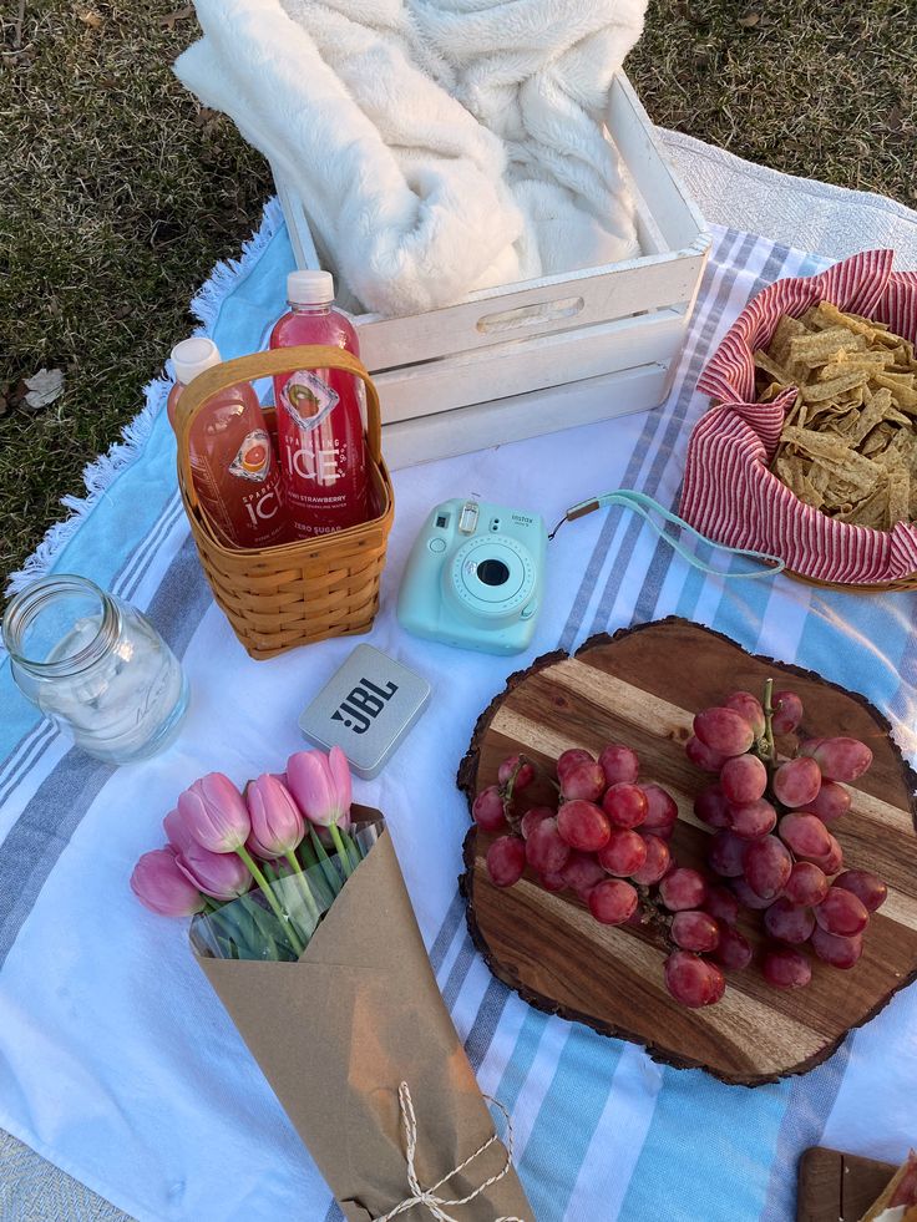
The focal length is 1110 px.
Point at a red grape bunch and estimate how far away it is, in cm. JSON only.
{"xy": [783, 832], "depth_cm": 73.4}
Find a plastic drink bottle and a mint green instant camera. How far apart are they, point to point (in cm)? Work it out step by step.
Plastic drink bottle: pixel (318, 416), depth ~ 70.8 cm
Mint green instant camera: pixel (475, 577), depth ~ 84.2 cm
Offset in the image plane ~ 14.1 cm
Depth offset = 84.2 - 70.8 = 13.4 cm
Straight-line distance = sqrt(offset in the image plane**2 + depth offset**2) = sqrt(14.1**2 + 13.4**2) = 19.5 cm
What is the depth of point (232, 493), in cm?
74.9
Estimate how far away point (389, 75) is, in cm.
89.4
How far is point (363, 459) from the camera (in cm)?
75.8
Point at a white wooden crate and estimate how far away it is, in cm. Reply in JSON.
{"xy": [540, 326], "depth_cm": 87.0}
